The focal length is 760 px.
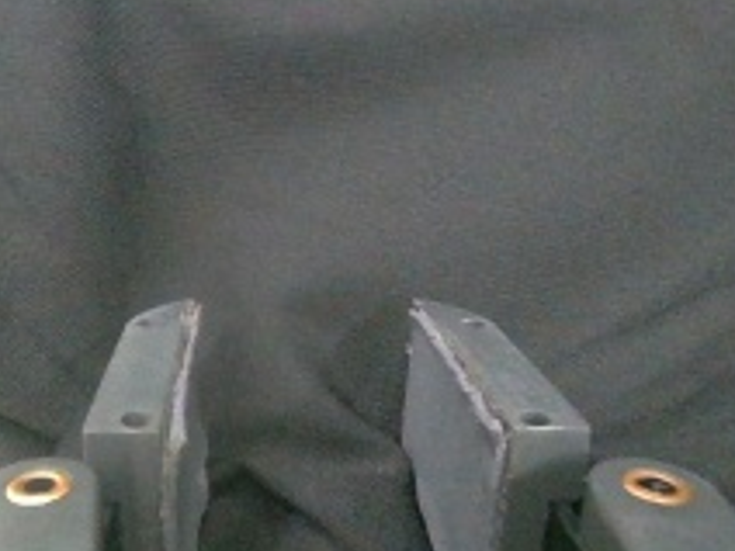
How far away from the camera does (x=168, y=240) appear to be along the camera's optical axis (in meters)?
0.142

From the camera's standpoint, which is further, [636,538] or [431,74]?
[431,74]

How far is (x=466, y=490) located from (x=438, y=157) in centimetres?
8.9

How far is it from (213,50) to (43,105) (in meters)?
0.039

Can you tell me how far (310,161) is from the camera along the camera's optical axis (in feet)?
0.513

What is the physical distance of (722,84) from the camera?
0.181 m

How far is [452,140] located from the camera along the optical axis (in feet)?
0.532

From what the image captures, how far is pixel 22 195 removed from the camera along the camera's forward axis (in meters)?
0.138

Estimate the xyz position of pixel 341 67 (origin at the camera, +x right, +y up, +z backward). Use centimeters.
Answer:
(-0.6, 4.5, -16.8)

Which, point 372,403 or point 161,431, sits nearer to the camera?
point 161,431

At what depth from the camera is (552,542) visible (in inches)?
3.01

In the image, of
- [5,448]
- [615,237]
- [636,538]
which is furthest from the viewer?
[615,237]

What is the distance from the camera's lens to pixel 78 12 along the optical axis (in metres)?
0.164

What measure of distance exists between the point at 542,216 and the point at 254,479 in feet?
0.244

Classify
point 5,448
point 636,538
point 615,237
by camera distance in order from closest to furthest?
1. point 636,538
2. point 5,448
3. point 615,237

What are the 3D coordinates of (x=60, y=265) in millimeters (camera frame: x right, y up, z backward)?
(-56, 2, -132)

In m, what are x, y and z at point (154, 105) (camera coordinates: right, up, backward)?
(-0.046, 0.037, -0.158)

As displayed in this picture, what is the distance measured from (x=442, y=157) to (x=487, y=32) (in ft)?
0.117

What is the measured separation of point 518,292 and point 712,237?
4.1cm

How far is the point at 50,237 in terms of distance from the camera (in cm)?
13.4

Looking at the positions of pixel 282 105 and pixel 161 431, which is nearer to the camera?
pixel 161 431

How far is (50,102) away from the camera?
15.3 centimetres

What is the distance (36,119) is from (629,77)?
127 mm
